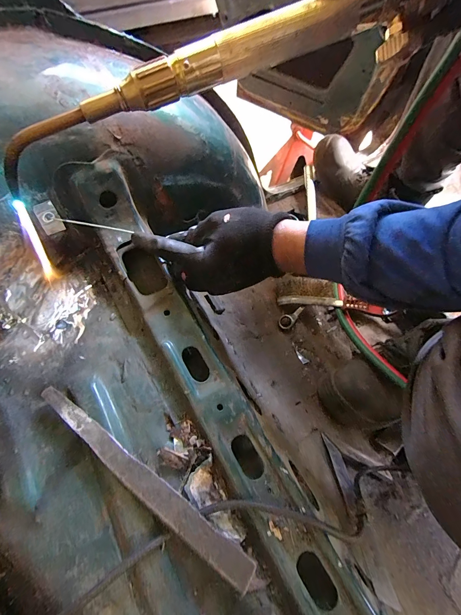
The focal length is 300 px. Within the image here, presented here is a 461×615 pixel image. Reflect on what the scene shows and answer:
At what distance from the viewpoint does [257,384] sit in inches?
16.01

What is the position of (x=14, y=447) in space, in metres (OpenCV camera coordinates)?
(-0.194, 0.126, 0.269)

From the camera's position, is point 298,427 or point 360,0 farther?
point 298,427

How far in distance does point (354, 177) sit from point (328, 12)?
546 millimetres

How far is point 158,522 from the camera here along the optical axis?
0.799ft

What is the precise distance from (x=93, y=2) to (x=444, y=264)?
192.9cm

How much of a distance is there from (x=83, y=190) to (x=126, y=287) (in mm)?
111

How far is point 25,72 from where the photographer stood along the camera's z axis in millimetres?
268

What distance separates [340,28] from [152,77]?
0.136 metres

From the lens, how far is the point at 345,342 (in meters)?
0.606

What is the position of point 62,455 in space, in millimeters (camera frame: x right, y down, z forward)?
(-152, 134, 271)

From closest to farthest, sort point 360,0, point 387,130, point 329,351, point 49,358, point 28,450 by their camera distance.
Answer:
point 360,0
point 28,450
point 49,358
point 329,351
point 387,130

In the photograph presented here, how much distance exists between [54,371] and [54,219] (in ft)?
0.520

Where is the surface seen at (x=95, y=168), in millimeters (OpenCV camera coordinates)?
(-136, -140, 303)

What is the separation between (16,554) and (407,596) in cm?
38.9

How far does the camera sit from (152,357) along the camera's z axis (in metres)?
0.320

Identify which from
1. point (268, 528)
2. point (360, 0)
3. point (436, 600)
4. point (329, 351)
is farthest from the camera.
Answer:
point (329, 351)

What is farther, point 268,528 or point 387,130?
point 387,130

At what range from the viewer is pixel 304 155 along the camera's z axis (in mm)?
1188

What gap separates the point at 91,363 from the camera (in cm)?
30.9

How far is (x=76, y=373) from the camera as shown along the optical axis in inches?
11.97

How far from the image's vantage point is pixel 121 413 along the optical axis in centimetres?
29.0

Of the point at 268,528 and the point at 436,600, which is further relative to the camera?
the point at 436,600
